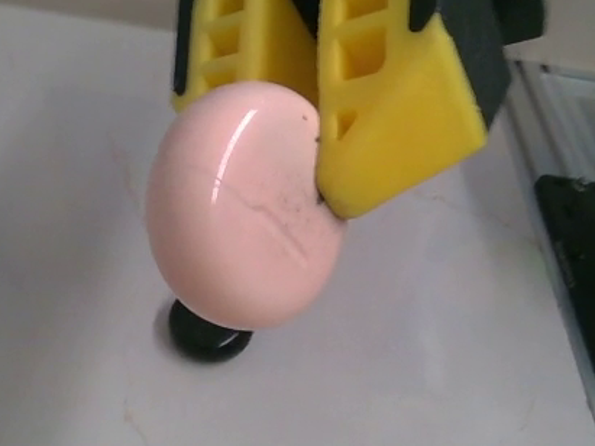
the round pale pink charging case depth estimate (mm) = 102
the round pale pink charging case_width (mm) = 34
